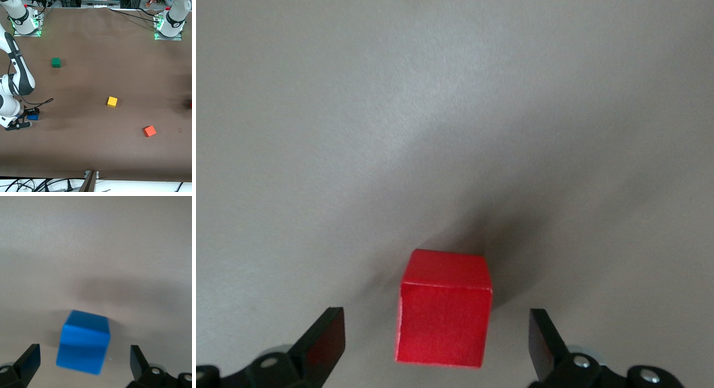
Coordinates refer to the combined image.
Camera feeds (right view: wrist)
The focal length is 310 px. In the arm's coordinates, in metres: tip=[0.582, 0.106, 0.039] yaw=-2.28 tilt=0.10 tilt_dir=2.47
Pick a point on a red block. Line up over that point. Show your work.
Red block: pixel (443, 309)
Where the gripper would land: (437, 316)
Offset right in the image ~ 0.004 m
Offset up in the image ~ 0.011 m
Image right, in the arm's axes = (cos(yaw), sin(yaw)) = (cos(-2.28), sin(-2.28)) = (-0.651, -0.759)
Image up, in the arm's axes = (-sin(yaw), cos(yaw)) = (0.759, -0.651)
Move = offset right * image right + offset up * image up = 0.004 * (-0.651, -0.759) + 0.011 * (0.759, -0.651) = (0.006, -0.010) m
Target = tip + move = (0.582, 0.106) + (0.006, -0.010) = (0.588, 0.096) m
Length of the move = sqrt(0.006**2 + (-0.010)**2) = 0.012 m
Already lined up (within 0.02 m)? 0.012 < 0.02, so yes
